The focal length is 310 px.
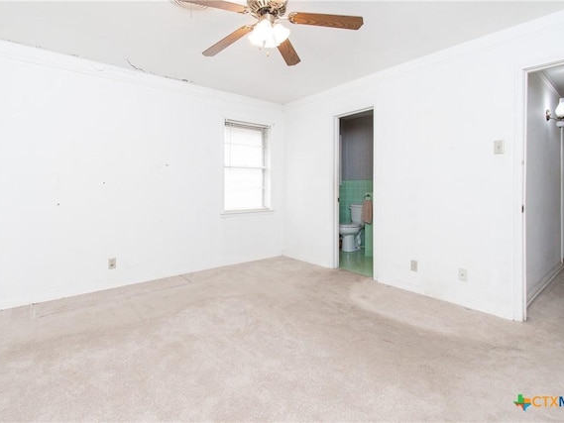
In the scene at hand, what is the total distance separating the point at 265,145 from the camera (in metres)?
4.68

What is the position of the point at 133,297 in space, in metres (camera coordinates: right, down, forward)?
(-1.43, 0.83, 3.02)

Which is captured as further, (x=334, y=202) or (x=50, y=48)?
(x=334, y=202)

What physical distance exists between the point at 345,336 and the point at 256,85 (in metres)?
2.98

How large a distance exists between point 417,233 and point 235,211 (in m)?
2.31

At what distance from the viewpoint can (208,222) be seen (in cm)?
401

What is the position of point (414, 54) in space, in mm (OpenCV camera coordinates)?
(1246, -1470, 2939)

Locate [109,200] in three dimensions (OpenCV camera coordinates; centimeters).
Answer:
(-179, -11, 326)

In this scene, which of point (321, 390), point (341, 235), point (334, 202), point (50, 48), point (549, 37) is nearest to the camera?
point (321, 390)

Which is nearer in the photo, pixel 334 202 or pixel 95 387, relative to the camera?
pixel 95 387

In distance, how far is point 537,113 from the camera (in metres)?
3.14

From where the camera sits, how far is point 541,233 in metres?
3.31

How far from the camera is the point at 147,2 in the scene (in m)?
2.11

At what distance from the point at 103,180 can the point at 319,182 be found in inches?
100

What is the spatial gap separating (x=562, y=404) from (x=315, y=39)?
2.83 m

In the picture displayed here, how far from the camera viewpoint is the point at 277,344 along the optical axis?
6.92ft

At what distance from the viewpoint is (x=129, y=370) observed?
1800mm

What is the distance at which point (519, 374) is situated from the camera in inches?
68.7

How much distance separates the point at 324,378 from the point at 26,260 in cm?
282

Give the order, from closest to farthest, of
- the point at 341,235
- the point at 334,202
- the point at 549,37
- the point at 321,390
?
the point at 321,390 < the point at 549,37 < the point at 334,202 < the point at 341,235

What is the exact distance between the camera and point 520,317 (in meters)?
2.46

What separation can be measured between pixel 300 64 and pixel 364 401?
2.92 metres

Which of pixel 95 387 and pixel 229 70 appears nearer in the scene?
pixel 95 387
